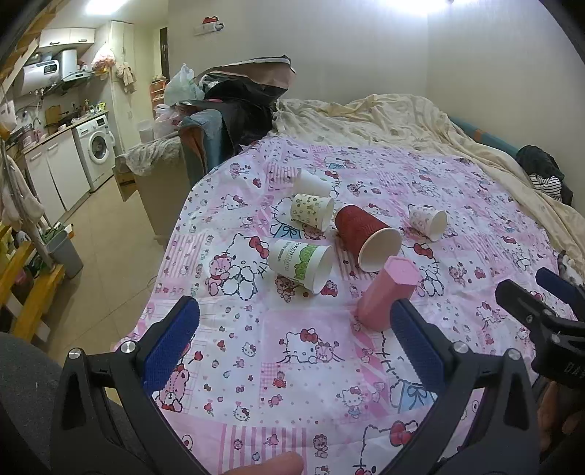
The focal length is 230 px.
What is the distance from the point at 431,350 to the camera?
0.209 feet

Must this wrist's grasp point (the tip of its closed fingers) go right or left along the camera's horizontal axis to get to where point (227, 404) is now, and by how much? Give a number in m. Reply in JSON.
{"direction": "left", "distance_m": 0.068}

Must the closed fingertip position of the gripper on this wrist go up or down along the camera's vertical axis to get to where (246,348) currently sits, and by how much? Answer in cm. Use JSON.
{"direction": "down", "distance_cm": 10.1}

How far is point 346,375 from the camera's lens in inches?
8.51

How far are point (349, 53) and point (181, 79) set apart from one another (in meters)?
1.183

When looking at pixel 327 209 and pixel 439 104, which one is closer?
pixel 327 209

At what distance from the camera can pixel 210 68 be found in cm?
106.2

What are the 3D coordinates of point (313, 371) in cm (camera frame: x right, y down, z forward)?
(2.2, 15.8, 22.4)

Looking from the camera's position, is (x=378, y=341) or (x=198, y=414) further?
(x=378, y=341)

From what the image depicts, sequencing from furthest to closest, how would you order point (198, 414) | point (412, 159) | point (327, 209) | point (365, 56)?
1. point (365, 56)
2. point (412, 159)
3. point (327, 209)
4. point (198, 414)

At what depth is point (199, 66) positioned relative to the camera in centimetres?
119.1

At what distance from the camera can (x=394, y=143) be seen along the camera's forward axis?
1.015 m

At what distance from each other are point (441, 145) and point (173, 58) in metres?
1.901

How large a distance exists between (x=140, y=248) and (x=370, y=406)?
53.92 inches

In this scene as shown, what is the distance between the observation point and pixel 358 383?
204 mm

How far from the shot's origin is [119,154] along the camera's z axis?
212.8 cm

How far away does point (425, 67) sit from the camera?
1.230 metres

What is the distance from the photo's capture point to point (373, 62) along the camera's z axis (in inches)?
49.50

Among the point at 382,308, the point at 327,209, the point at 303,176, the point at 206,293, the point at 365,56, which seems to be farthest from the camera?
the point at 365,56

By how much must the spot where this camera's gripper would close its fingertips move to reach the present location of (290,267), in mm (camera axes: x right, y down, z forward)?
(-5, 11, 180)

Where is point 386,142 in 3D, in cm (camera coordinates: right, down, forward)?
(47.1, -46.6, 101.1)

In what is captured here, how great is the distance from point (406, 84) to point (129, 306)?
2.343 m

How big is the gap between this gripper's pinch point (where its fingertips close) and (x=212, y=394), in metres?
0.167

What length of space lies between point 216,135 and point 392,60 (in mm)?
1606

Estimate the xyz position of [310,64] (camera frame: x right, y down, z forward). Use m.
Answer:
(0.122, -1.224, 1.280)

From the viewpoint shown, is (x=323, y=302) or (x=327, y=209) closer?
(x=323, y=302)

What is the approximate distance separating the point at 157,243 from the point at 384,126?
1.527m
